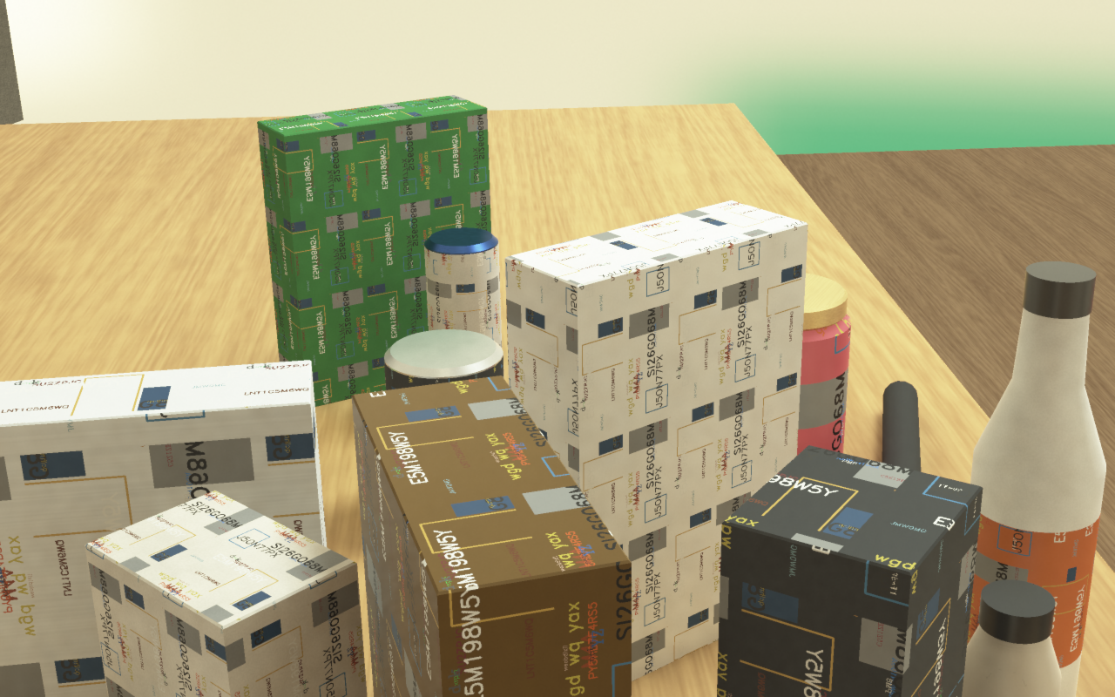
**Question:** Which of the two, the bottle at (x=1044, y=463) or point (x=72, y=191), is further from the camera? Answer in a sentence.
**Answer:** Between the bottle at (x=1044, y=463) and point (x=72, y=191), the object deeper in the scene is point (x=72, y=191).

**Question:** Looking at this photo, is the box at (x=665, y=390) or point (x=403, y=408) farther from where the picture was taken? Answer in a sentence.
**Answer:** From the camera's viewpoint, the farther of the box at (x=665, y=390) and point (x=403, y=408) is the box at (x=665, y=390).

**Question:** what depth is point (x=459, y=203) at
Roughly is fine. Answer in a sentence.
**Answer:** The distance from the camera to point (x=459, y=203) comes out to 111 centimeters.

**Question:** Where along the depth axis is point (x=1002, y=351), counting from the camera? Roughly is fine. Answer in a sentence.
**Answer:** As far as I can tell, point (x=1002, y=351) is 348 centimeters from the camera.

